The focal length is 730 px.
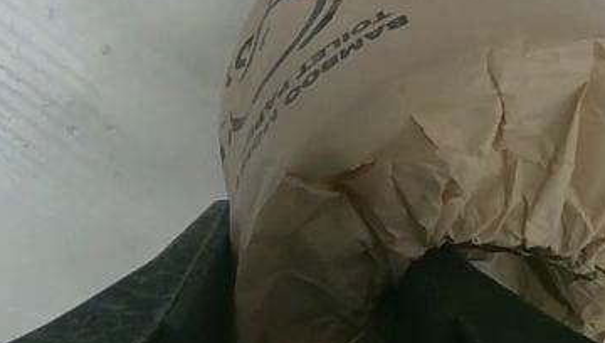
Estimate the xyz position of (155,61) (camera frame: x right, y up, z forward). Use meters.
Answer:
(-0.047, 0.035, 0.233)

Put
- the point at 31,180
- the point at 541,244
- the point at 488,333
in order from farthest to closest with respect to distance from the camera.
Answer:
the point at 31,180 → the point at 541,244 → the point at 488,333

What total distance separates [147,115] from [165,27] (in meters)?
0.03

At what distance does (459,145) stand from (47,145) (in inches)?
6.76

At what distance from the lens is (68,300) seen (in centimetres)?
25.4

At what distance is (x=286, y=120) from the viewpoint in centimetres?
10.9

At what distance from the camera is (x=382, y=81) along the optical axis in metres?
0.10

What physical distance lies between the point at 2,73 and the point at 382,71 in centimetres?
16.3

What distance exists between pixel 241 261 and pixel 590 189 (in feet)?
0.17

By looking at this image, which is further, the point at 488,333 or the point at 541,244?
the point at 541,244

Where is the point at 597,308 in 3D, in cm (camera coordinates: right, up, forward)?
(4.6, -2.1, 11.4)

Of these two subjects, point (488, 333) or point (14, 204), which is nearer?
point (488, 333)

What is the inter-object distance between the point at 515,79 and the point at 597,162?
0.061ft

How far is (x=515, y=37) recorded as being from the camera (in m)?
0.10

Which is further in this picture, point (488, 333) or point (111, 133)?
point (111, 133)

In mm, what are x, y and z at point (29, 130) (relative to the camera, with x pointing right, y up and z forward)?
(-86, 13, 232)

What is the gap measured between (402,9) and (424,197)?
0.03m

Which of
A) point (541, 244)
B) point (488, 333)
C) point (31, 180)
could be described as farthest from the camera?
point (31, 180)

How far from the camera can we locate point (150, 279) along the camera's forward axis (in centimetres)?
10.0

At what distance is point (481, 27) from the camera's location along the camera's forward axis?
3.87 inches

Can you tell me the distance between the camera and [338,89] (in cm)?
10.3

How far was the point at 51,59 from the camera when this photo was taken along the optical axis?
0.23 meters

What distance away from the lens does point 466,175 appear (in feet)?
0.32
